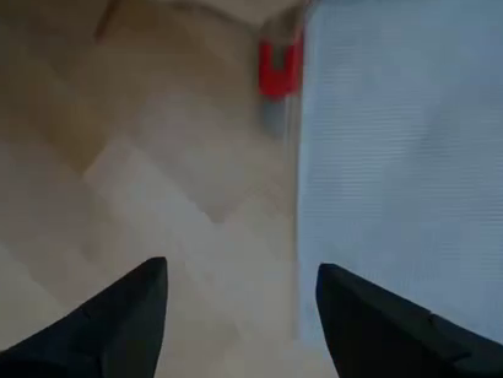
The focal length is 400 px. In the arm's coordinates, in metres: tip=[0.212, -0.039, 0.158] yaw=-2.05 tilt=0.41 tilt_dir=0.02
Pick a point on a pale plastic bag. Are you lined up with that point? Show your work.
Pale plastic bag: at (450, 158)
Going straight down, the gripper lands at: (273, 237)
Offset right in the picture ≈ 0.111 m
Offset up in the picture ≈ 0.052 m
Picture right, in the arm's axes = (cos(yaw), sin(yaw)) = (cos(-2.05), sin(-2.05)) = (-0.461, -0.887)
Picture up, in the arm's axes = (-sin(yaw), cos(yaw)) = (0.887, -0.461)
Move = offset right × picture right + offset up × picture up = 0.111 × (-0.461, -0.887) + 0.052 × (0.887, -0.461) = (-0.005, -0.122) m
New position = tip + move = (0.212, -0.039) + (-0.005, -0.122) = (0.207, -0.161) m
Distance to move = √((-0.005)² + (-0.122)²) = 0.122 m
Lined up (within 0.02 m)? 0.122 ≥ 0.02, so no
